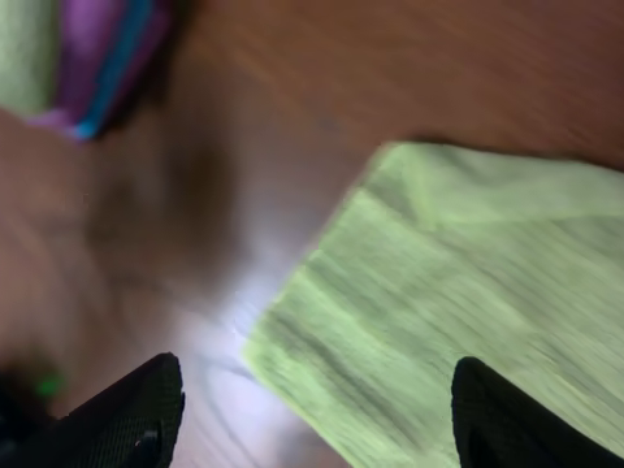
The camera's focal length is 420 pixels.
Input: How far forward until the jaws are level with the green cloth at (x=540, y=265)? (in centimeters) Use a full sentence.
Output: The fingertips would draw level with the green cloth at (x=540, y=265) after a forward move of 17.4 cm.
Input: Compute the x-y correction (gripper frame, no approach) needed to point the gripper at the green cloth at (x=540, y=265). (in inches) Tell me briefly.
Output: It's 5.9 in to the right and 2.6 in down.
